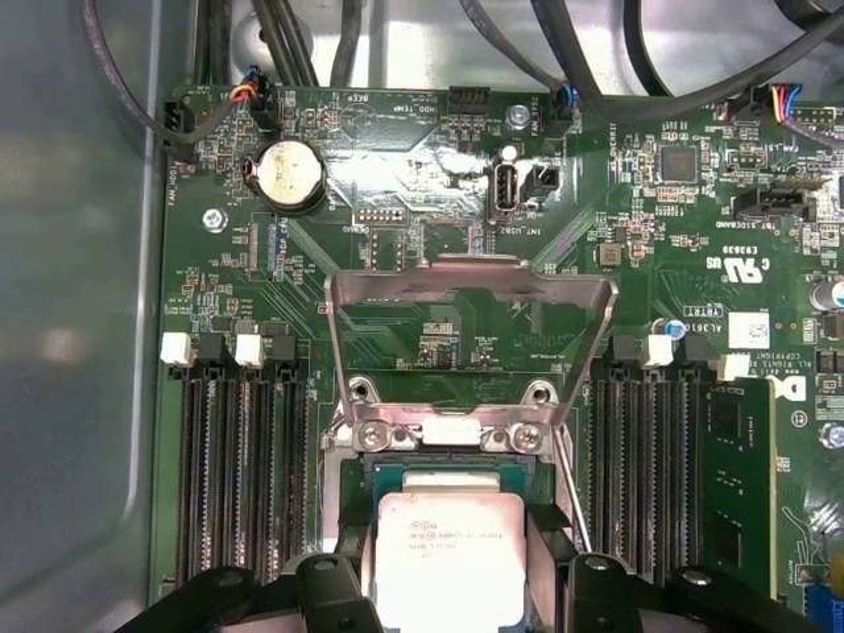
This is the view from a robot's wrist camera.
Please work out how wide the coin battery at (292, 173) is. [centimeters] Approx. 2.1 centimeters
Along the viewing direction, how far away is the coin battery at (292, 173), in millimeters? Approx. 159 millimeters
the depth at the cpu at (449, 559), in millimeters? Approx. 146 millimeters
